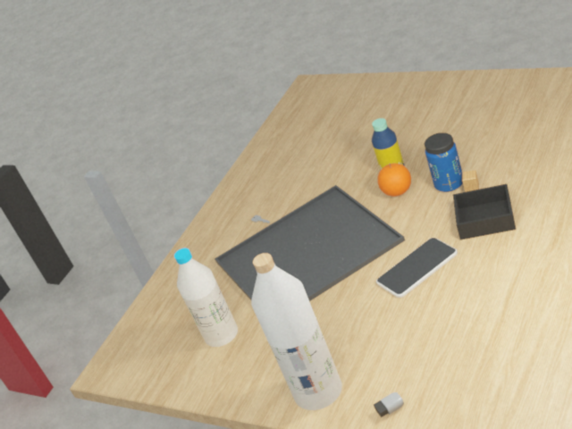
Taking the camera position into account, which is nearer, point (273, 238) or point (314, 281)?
point (314, 281)

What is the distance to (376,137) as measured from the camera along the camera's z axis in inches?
79.88

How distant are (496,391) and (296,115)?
106.4cm

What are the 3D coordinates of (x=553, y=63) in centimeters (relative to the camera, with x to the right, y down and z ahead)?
(109.3, -61.9, 389.2)

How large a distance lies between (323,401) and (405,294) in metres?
0.282

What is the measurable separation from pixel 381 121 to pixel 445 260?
14.68 inches

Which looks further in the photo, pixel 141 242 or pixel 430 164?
pixel 141 242

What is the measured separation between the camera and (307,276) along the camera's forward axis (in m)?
1.901

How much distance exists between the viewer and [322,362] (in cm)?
157.8

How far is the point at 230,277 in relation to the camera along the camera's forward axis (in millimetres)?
1976

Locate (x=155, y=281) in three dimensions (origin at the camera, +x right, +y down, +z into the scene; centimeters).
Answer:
(-28.1, 14.3, 204.7)

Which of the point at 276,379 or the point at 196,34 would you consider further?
the point at 196,34

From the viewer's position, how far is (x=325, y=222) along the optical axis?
2019 millimetres

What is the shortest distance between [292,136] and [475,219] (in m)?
0.610

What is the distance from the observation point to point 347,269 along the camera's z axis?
1.881 metres

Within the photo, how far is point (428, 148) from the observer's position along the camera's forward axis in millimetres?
1923

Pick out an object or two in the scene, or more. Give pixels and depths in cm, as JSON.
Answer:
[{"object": "block", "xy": [470, 180], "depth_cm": 193.0}, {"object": "tray", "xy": [483, 212], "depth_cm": 189.0}]

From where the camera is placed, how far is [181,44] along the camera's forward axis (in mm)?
5130
